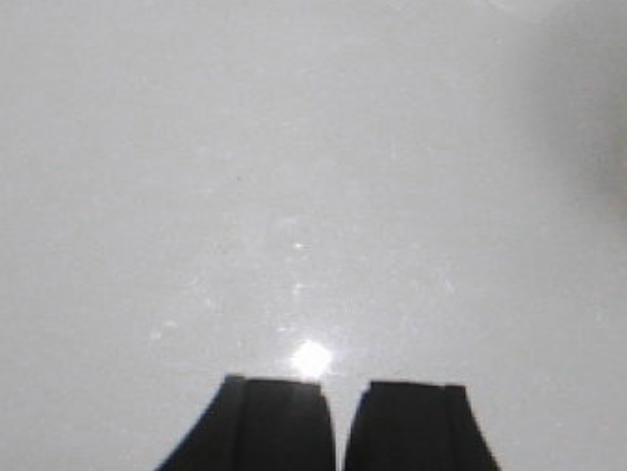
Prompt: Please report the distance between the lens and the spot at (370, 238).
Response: 43.2 centimeters

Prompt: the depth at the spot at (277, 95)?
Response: 50.0 centimeters

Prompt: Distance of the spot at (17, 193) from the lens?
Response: 46.2 centimeters

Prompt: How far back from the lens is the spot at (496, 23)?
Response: 53.0 centimeters

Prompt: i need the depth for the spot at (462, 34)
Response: 52.4 centimeters

